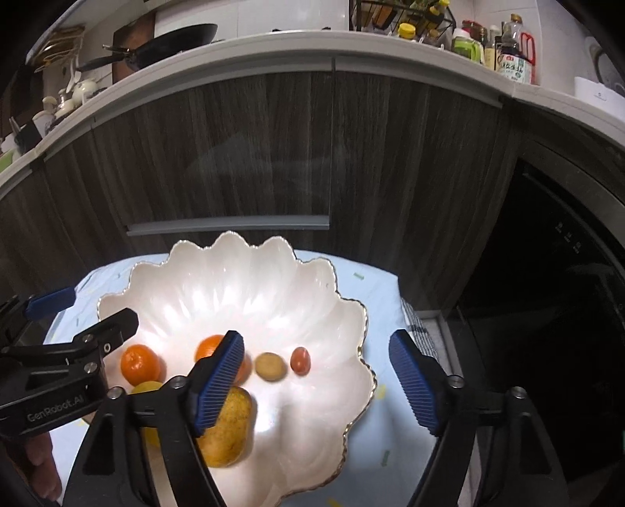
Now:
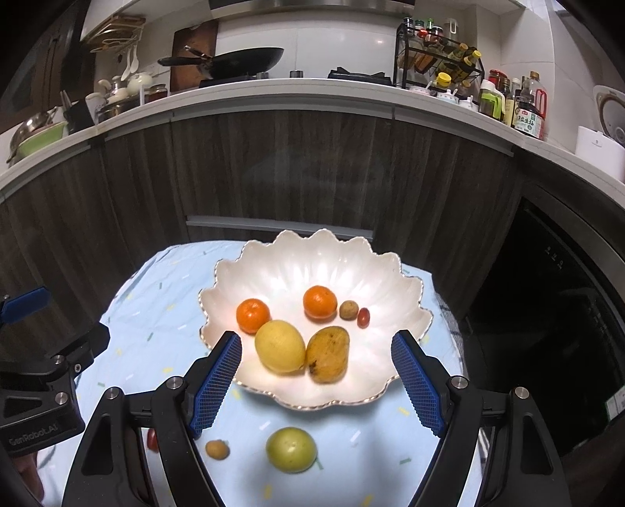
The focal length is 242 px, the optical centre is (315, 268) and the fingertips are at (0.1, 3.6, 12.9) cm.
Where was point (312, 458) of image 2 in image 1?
out of view
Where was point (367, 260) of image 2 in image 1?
[289, 274]
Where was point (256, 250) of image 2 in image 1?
[149, 273]
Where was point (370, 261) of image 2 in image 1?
[294, 274]
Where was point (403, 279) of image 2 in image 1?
[338, 303]
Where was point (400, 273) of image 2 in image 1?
[337, 290]
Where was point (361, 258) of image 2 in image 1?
[280, 271]
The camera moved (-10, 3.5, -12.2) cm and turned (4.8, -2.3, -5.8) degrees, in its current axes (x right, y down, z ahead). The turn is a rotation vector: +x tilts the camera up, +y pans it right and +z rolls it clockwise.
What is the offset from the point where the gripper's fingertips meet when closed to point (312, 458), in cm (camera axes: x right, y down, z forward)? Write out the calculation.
Same point in image 1: out of view, so can't triangulate
Depth by eye ≈ 17.0 cm
Right of the camera ≈ -0.3 cm
Down from the camera ≈ 17.4 cm
From the fingertips = (right, down, depth) - fingertips = (-0.3, 17.4, 17.0) - (0.1, 3.6, 12.9) = (-0.4, 13.8, 4.1) cm
Between the fingers? no
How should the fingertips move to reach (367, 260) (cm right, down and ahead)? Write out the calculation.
Same point in image 1: (289, 274)
Lens distortion: small
Without the rotation = (289, 274) rotated by (-4.8, 2.3, 5.8) degrees = (297, 292)
Shift in x = 297 - 367 = -70 px
Pixels from centre = 297 - 315 = -18 px
Depth = (focal length · move right - pixels from centre · move ahead) / shift = (242 · (-10) - (-18) · (-12.2)) / (-70) = (-2420 - 219.6) / (-70) = -2639.6 / (-70) = 37.7 cm
Right of the camera = (x - centre x) · depth / focal length = (367 - 315) · 37.7 / 242 = 8.1 cm
Down from the camera = (y - centre y) · depth / focal length = (260 - 268) · 37.7 / 242 = -1.2 cm
From the fingertips = (right, down, depth) - fingertips = (8.1, -1.2, 37.7) - (0.1, 3.6, 12.9) = (8.0, -4.8, 24.8) cm
Between the fingers? no
